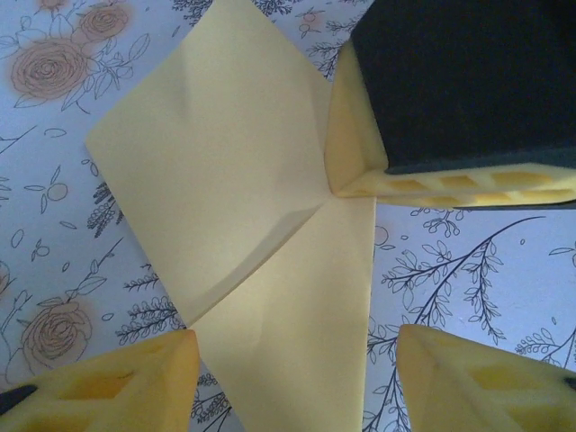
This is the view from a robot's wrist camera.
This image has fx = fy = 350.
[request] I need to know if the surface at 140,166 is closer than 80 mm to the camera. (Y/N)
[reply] N
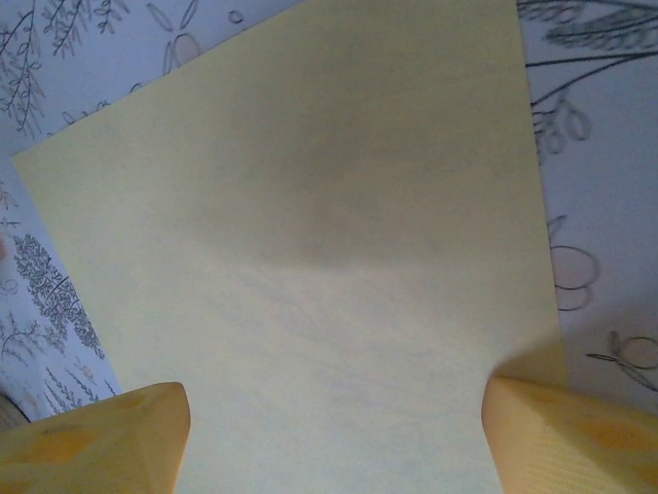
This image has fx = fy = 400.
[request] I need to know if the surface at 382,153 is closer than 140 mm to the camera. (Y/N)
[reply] Y
